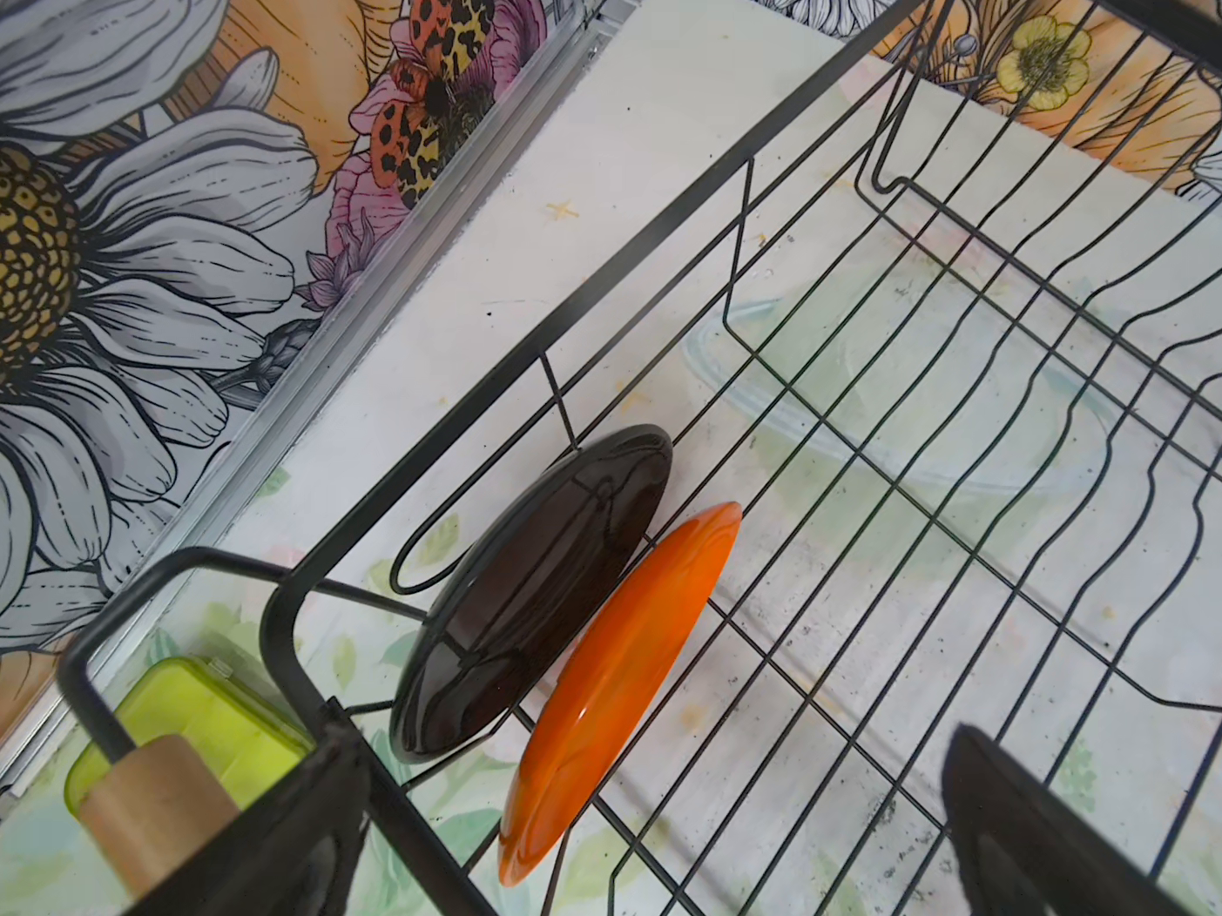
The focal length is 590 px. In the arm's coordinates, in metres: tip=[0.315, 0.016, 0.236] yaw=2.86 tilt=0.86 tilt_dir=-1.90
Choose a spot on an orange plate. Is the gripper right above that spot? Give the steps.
Orange plate: at (618, 666)
Going straight down, the gripper lands at: (627, 717)
Offset right in the picture ≈ -0.005 m
Offset up in the picture ≈ 0.018 m
Picture right, in the arm's axes = (cos(yaw), sin(yaw)) = (cos(2.86), sin(2.86)) = (-0.961, 0.278)
Picture up, in the arm's axes = (-sin(yaw), cos(yaw)) = (-0.278, -0.961)
Move = offset right × picture right + offset up × picture up = -0.005 × (-0.961, 0.278) + 0.018 × (-0.278, -0.961) = (0.000, -0.019) m
Goal = tip + move = (0.315, 0.016) + (0.000, -0.019) = (0.315, -0.003) m
Distance to move = √(0.000² + (-0.019)²) = 0.019 m
Lined up (within 0.02 m)? 0.019 < 0.02, so yes
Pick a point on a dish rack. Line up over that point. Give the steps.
Dish rack: at (1083, 441)
Going straight down, the gripper lands at: (627, 717)
Offset right in the picture ≈ 0.272 m
Offset up in the picture ≈ 0.138 m
Picture right, in the arm's axes = (cos(yaw), sin(yaw)) = (cos(2.86), sin(2.86)) = (-0.961, 0.278)
Picture up, in the arm's axes = (-sin(yaw), cos(yaw)) = (-0.278, -0.961)
Move = offset right × picture right + offset up × picture up = 0.272 × (-0.961, 0.278) + 0.138 × (-0.278, -0.961) = (-0.300, -0.057) m
Goal = tip + move = (0.315, 0.016) + (-0.300, -0.057) = (0.015, -0.041) m
Distance to move = √((-0.300)² + (-0.057)²) = 0.305 m
Already lined up (within 0.02 m)? 0.305 ≥ 0.02, so no
